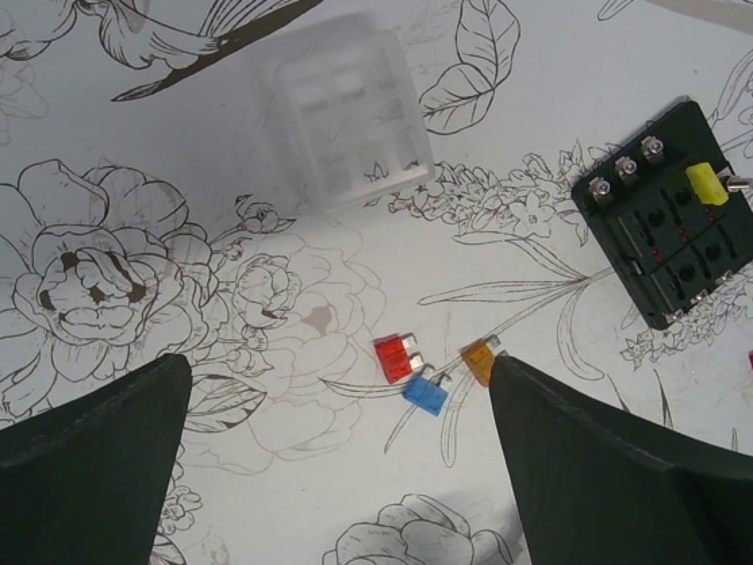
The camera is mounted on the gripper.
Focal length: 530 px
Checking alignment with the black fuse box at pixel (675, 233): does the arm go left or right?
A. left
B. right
B.
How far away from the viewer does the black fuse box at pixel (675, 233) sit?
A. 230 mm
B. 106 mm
A.
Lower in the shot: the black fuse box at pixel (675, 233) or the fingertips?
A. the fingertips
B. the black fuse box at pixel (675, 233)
A.
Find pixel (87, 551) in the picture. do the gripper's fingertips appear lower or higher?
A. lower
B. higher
B.
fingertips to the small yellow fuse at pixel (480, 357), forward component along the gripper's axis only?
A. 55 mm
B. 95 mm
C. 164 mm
A.
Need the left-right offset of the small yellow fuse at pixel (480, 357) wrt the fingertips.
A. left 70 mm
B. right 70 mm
B.
